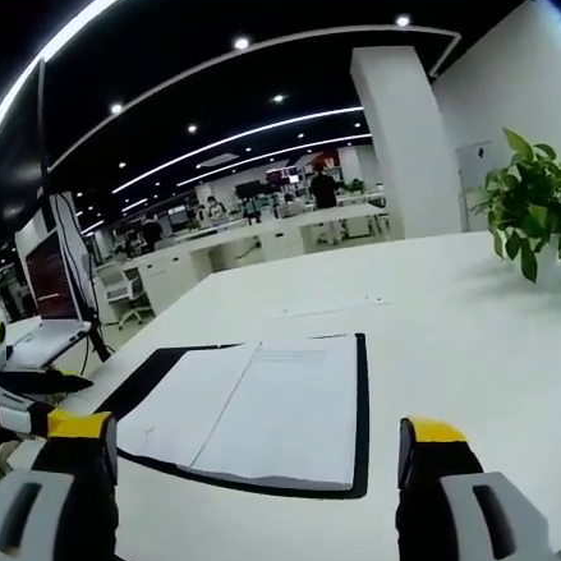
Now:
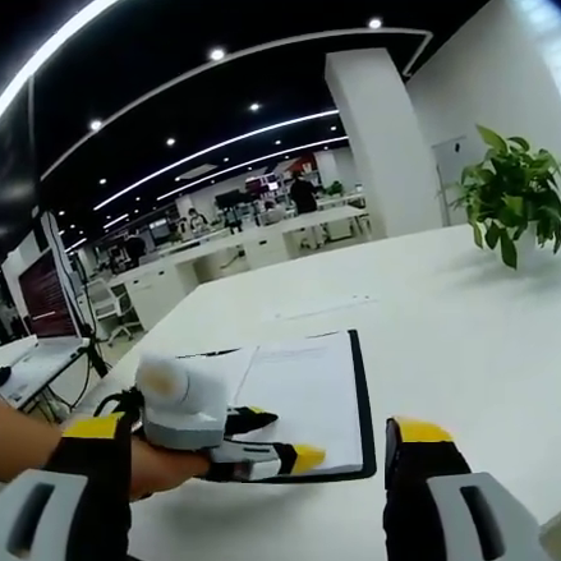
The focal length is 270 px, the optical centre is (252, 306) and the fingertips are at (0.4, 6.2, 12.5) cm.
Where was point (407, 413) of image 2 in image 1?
[420, 414]
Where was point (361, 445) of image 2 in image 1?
[354, 460]
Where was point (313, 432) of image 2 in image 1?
[308, 439]
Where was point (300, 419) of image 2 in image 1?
[296, 424]
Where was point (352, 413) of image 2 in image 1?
[350, 422]
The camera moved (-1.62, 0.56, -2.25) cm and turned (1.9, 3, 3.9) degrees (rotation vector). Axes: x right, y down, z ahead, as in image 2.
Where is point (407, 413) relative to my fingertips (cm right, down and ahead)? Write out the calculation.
Same point in image 1: (420, 414)
Lens distortion: too large to triangulate
Depth ≈ 27.8 cm
Right of the camera ≈ 19.3 cm
Down from the camera ≈ 13.4 cm
From the fingertips = (right, down, depth) - fingertips = (19.3, 13.4, 27.8) - (0.4, 6.2, 12.5) = (18.9, 7.2, 15.3) cm
Between the fingers? no
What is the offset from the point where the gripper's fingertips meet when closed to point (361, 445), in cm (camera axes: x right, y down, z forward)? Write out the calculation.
Same point in image 1: (354, 460)
Lens distortion: too large to triangulate
Depth ≈ 25.4 cm
Right of the camera ≈ 12.1 cm
Down from the camera ≈ 15.5 cm
From the fingertips = (right, down, depth) - fingertips = (12.1, 15.5, 25.4) - (0.4, 6.2, 12.5) = (11.7, 9.3, 12.9) cm
Between the fingers? no
